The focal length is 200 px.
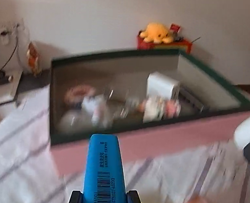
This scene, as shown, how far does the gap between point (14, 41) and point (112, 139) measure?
1.25m

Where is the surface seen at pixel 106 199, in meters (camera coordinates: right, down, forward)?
(-0.009, 0.053, 0.100)

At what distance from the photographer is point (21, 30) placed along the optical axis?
109.5 cm

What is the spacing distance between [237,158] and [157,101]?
0.14 metres

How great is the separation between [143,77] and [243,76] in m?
1.97

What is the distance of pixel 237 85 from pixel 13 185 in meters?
2.24

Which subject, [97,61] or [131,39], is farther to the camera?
[131,39]

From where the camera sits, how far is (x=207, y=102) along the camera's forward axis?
13.56 inches

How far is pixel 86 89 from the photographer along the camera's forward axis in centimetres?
32.2

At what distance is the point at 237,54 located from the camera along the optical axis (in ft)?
5.70

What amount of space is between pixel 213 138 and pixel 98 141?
185 millimetres

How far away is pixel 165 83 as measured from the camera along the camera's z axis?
1.033ft

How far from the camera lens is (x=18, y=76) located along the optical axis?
1.11 metres

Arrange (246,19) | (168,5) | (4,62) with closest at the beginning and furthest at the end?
1. (4,62)
2. (168,5)
3. (246,19)

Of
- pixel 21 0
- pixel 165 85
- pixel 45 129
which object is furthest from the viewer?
pixel 21 0

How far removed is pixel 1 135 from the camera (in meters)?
0.27

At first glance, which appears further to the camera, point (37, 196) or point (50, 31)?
point (50, 31)

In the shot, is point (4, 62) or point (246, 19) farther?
point (246, 19)

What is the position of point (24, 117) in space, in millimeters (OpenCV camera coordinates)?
(-166, 21, 303)

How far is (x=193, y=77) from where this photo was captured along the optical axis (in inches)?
15.89

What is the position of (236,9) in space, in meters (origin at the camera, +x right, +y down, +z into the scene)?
(1.011, -0.884, 1.482)

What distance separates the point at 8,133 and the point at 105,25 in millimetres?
1149

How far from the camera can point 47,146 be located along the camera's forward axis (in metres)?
0.25
